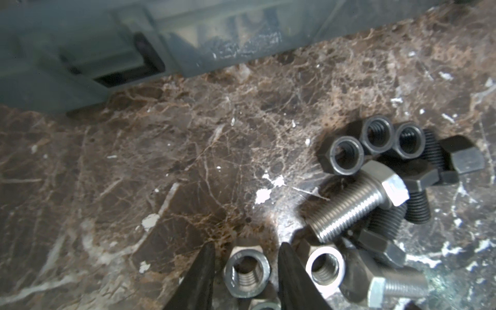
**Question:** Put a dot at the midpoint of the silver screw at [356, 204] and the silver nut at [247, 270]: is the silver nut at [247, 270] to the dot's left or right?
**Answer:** left

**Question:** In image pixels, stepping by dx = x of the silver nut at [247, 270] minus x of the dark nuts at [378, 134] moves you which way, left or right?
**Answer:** left

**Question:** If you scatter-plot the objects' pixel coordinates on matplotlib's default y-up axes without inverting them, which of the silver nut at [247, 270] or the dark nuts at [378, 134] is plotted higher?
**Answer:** the silver nut

